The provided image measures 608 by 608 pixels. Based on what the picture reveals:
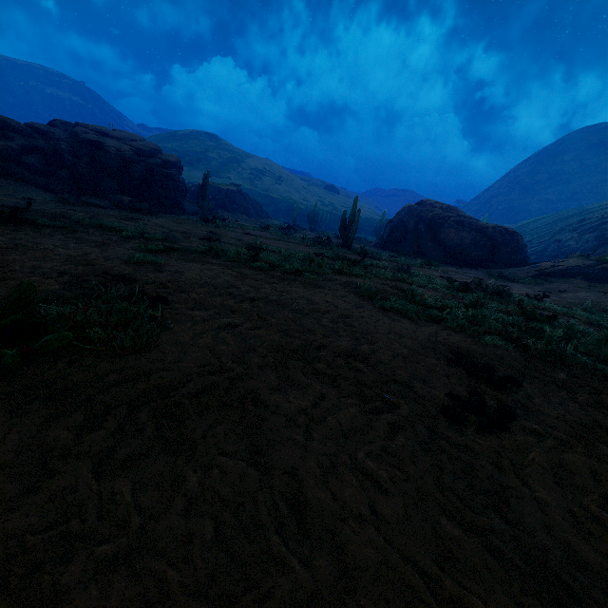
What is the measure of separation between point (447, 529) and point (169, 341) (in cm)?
257

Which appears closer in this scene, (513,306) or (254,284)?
(254,284)

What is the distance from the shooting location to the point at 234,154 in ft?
249

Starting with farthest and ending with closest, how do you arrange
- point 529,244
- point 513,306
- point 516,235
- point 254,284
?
point 529,244
point 516,235
point 513,306
point 254,284

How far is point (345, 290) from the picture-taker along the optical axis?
22.0 ft

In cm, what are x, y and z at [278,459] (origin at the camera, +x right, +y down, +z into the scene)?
(-14, 89, 174)

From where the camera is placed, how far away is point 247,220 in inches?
1278

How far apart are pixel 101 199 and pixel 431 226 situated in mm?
21775

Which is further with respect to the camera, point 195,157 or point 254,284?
point 195,157

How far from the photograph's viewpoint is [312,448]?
6.12 feet

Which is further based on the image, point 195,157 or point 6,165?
point 195,157

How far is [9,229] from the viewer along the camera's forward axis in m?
6.44

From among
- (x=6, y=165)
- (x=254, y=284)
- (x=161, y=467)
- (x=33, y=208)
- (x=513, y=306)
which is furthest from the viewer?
(x=6, y=165)

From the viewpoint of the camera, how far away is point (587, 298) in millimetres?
12875

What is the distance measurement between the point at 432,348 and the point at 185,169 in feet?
234

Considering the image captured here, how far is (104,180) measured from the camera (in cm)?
1697

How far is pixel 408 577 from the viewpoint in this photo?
1238mm

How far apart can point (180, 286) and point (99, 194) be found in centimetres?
1634

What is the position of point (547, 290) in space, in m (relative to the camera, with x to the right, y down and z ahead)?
(12.20, -0.69, 15.22)

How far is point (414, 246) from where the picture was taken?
78.8 feet

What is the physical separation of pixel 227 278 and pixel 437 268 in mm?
14357

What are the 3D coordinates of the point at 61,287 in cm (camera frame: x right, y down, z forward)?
(-299, -20, 374)

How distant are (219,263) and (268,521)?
20.4 feet
